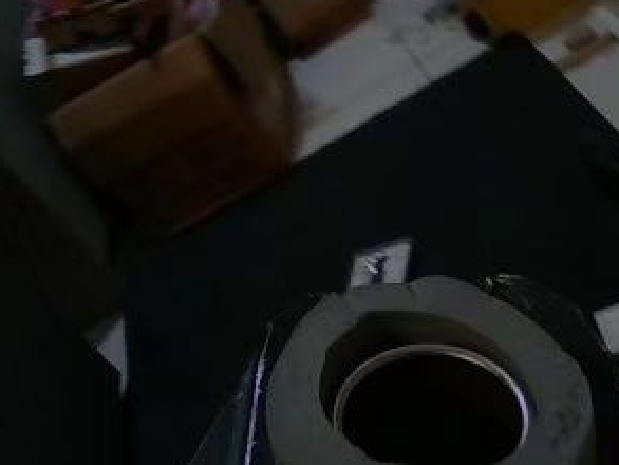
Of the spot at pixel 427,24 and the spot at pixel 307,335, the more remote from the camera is the spot at pixel 427,24.
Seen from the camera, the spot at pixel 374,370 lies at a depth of 7 centimetres.
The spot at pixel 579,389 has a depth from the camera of 7 centimetres.
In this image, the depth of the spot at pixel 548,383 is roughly 7 centimetres.
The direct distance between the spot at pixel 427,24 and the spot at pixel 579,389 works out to 181 centimetres.
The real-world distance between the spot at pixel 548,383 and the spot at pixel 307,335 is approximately 2 centimetres.
